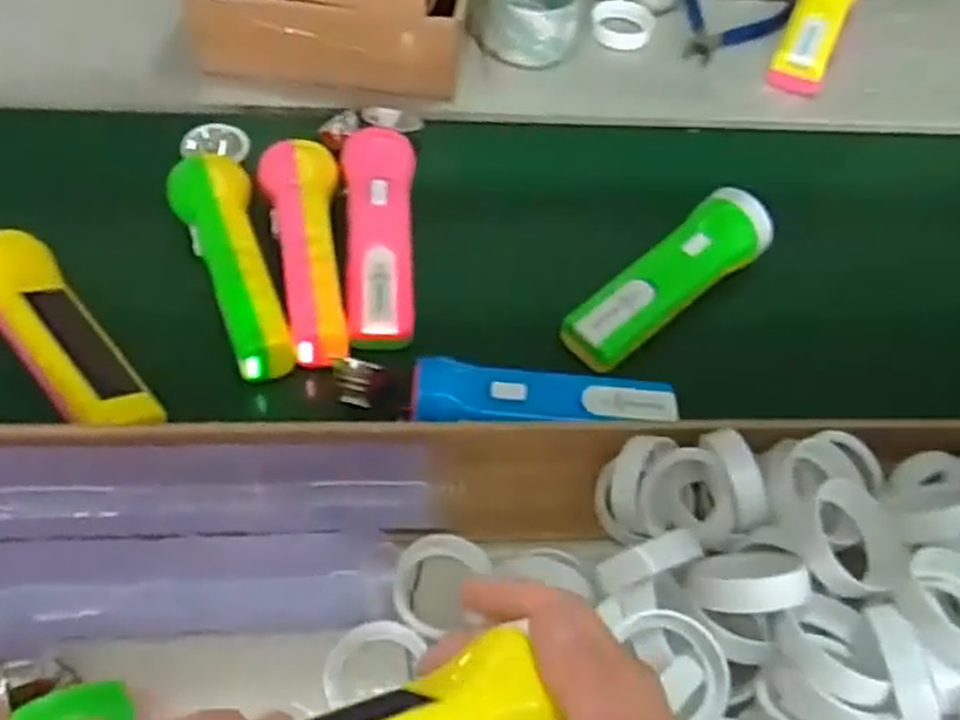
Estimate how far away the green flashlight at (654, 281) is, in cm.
56.9
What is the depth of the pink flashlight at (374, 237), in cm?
57.1
